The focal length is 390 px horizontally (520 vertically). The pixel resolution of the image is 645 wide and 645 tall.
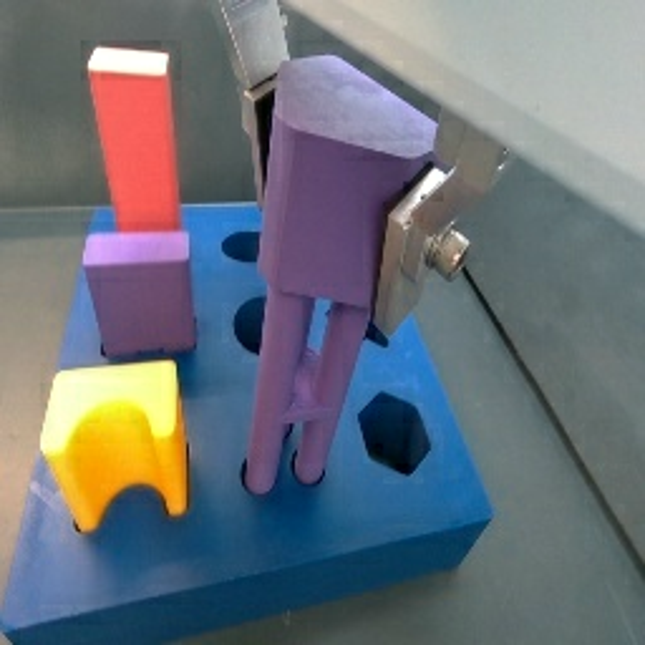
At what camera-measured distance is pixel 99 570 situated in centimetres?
16.9

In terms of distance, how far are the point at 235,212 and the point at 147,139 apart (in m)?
0.103

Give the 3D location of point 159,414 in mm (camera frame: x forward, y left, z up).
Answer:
(157, 62, -28)

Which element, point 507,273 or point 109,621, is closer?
point 109,621

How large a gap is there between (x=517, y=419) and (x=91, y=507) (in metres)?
0.297

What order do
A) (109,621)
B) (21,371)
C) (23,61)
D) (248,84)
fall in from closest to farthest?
(248,84)
(109,621)
(21,371)
(23,61)

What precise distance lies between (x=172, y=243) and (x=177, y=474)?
9.6cm

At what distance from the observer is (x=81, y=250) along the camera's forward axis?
352mm

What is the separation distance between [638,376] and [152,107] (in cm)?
35.7

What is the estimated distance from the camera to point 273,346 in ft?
0.501

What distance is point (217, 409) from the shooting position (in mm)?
222

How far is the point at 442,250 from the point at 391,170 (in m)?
0.022

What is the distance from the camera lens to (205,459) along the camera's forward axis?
20.4 centimetres

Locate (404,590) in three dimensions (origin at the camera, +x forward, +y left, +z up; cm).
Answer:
(22.9, -5.2, -11.8)

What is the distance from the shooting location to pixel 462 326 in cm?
36.7

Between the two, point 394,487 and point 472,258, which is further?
point 472,258

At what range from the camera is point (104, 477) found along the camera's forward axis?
0.176 metres

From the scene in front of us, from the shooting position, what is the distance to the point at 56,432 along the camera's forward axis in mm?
147

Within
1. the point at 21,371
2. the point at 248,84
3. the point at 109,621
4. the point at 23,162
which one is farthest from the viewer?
the point at 23,162

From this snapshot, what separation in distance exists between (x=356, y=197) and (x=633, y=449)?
0.279 m

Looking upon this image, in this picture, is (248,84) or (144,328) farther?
(144,328)

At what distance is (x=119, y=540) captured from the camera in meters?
0.177

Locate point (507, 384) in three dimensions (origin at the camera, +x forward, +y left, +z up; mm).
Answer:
(333, -164, -40)
